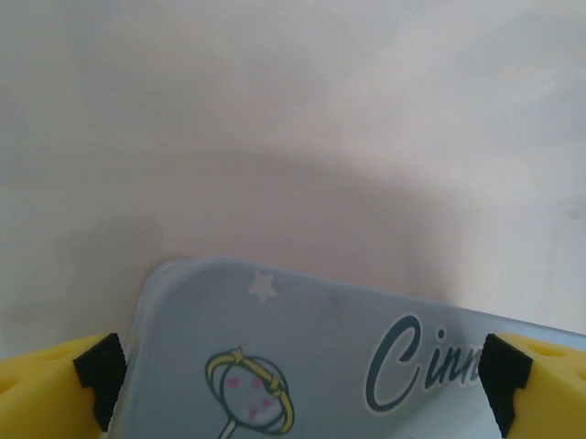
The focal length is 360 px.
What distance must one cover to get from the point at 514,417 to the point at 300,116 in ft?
0.441

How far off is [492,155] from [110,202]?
21.4cm

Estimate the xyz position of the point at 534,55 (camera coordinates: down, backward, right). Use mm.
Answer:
(-114, -250, 169)

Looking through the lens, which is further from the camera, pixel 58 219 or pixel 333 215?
pixel 333 215

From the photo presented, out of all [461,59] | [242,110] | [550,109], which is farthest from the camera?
[550,109]

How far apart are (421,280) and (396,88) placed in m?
0.104

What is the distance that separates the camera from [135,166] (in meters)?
0.135

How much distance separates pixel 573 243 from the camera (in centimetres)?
25.4

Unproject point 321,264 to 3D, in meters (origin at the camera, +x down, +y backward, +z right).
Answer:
(0.022, -0.166, 0.013)

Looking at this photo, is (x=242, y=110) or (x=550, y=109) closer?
(x=242, y=110)

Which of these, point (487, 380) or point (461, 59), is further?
point (461, 59)

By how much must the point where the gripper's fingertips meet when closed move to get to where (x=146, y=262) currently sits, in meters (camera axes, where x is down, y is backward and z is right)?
(-0.018, -0.041, -0.057)

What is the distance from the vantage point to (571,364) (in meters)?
0.072

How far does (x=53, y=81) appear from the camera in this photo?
12.6 centimetres

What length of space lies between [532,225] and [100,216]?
0.251 m

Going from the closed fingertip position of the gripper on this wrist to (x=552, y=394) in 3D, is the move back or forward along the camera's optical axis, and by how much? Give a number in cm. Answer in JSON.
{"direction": "back", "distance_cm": 2.5}

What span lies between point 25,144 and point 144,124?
3.9cm

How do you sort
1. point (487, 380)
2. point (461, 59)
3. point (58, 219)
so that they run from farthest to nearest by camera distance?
point (461, 59) → point (58, 219) → point (487, 380)

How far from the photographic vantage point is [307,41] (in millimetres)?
171

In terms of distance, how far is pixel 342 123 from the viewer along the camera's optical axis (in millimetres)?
177

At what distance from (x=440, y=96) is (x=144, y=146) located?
164mm

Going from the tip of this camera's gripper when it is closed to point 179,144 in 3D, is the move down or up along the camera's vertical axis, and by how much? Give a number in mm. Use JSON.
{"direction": "up", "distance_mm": 64}

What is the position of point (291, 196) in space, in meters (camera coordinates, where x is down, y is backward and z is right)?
(-0.010, -0.162, -0.001)

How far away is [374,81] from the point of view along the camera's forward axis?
0.187 m

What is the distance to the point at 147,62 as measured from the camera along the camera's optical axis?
140 millimetres

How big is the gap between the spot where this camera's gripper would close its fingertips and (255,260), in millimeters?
64

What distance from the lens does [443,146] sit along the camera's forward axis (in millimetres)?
205
